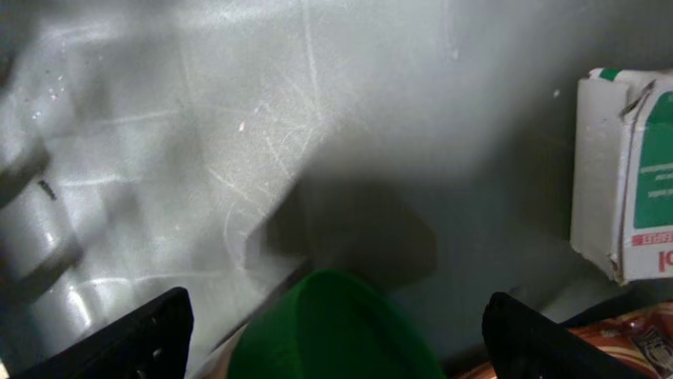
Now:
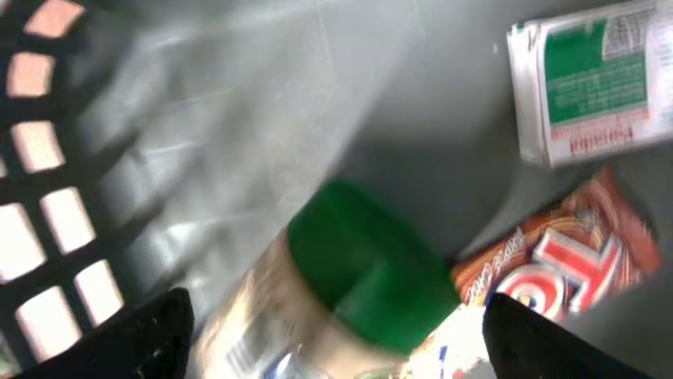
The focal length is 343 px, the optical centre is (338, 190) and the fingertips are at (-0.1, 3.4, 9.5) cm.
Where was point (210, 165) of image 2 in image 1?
[145, 208]
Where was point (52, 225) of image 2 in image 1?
out of view
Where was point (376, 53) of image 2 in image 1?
[383, 79]
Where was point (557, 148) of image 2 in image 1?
[639, 261]
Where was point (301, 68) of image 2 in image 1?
[274, 89]
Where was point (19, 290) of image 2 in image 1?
out of view
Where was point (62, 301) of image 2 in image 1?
out of view
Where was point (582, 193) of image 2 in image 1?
[649, 316]
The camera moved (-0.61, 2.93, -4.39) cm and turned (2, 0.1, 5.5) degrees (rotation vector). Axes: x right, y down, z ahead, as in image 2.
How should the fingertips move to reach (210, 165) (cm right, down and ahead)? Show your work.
Match in image 1: (145, 208)
Lens distortion: small
Corrected for the turn = (145, 208) rotated by (-2, -0.1, -5.5) degrees = (147, 239)
Shift in y = 239 − 165 = 74 px
Pixels from centre = 239 − 190 = 49 px
Depth = (focal length × move down − pixels from centre × move ahead) ÷ shift = (343 × 2.93 − 49 × (-4.39)) ÷ 74 = (1004.99 − (-215.11)) ÷ 74 = 1220.1 ÷ 74 = 16.5 cm
Right of the camera = (x − centre x) × depth ÷ focal length = (210 − 338) × 16.5 ÷ 343 = -6.2 cm
Down from the camera = (y − centre y) × depth ÷ focal length = (165 − 190) × 16.5 ÷ 343 = -1.2 cm
From the fingertips = (right, down, depth) − fingertips = (-6.2, -1.2, 16.5) − (-0.1, 3.4, 9.5) = (-6.1, -4.6, 7.0) cm
Would the fingertips close on that exact spot? no
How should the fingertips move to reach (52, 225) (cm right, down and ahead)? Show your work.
Match in image 1: out of view, so can't triangulate
Depth ≈ 14.0 cm
Right of the camera ≈ -11.9 cm
Down from the camera ≈ 1.5 cm
From the fingertips = (right, down, depth) − fingertips = (-11.9, 1.5, 14.0) − (-0.1, 3.4, 9.5) = (-11.8, -1.9, 4.5) cm
Would the fingertips close on that exact spot? no
